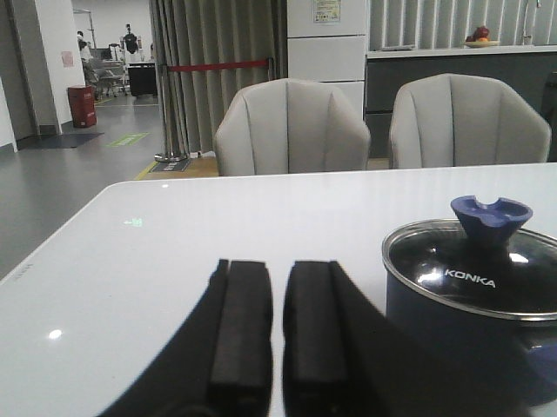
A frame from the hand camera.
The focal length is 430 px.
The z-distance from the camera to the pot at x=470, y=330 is 31.0 cm.
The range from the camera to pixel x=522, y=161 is 126.3 cm.
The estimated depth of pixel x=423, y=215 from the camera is 69.9 cm.
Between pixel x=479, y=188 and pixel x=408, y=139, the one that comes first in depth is pixel x=479, y=188.
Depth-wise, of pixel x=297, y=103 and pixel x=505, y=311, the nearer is pixel x=505, y=311.
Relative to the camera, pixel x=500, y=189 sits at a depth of 80.6 cm.
